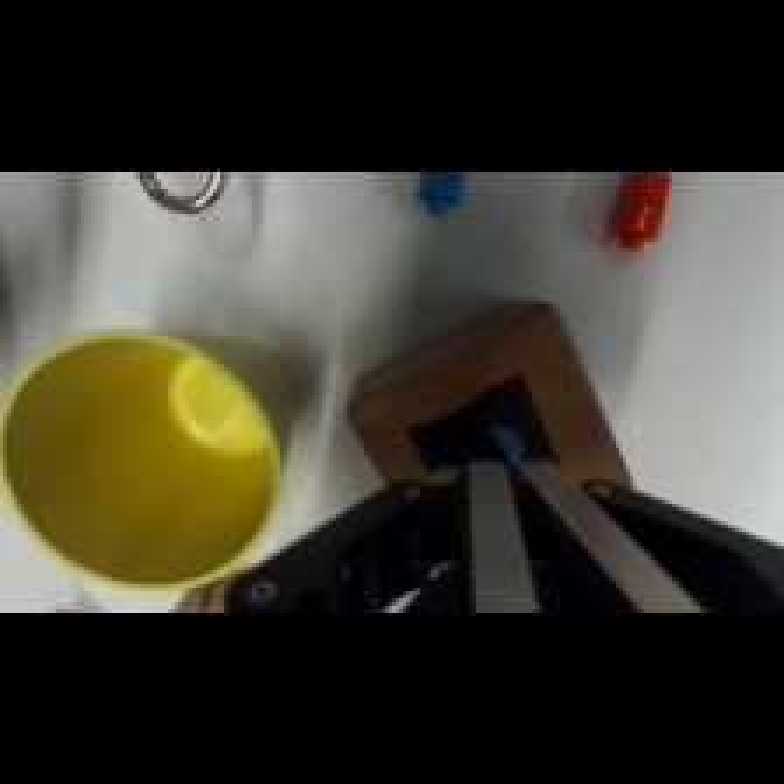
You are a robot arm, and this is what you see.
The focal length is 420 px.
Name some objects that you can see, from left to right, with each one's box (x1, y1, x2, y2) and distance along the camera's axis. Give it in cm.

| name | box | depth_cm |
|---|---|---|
| yellow cup | [0, 332, 294, 592] | 17.1 |
| metal ring | [136, 172, 228, 214] | 13.8 |
| wooden block | [346, 304, 630, 486] | 15.9 |

